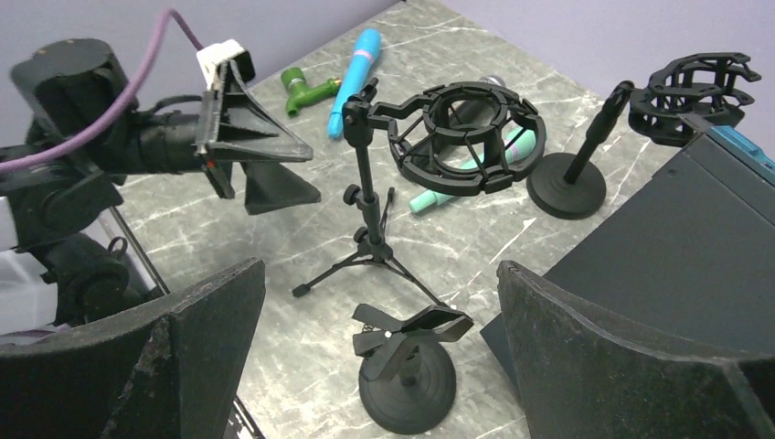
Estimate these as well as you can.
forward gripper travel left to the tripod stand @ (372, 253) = 19.6 cm
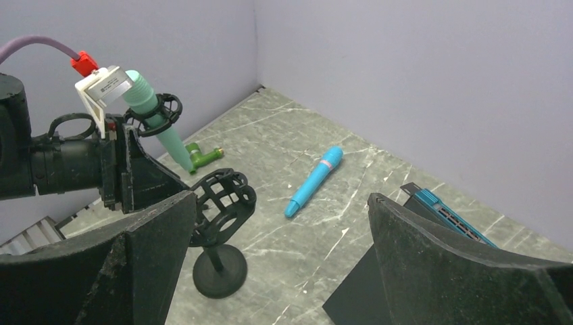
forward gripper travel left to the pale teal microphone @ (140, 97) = 27.6 cm
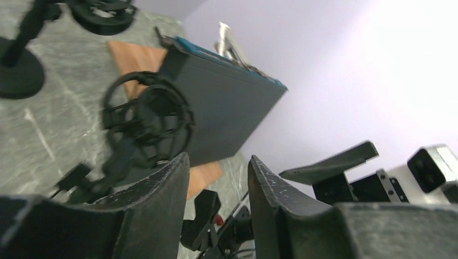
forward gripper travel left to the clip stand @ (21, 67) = 24.5 cm
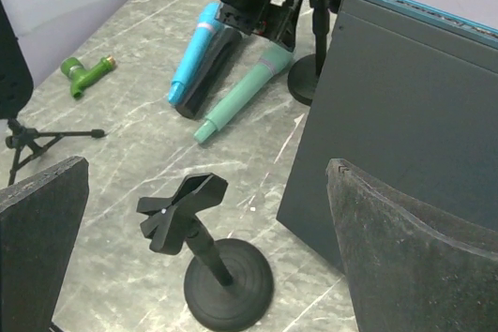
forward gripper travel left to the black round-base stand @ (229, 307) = 5.2 cm
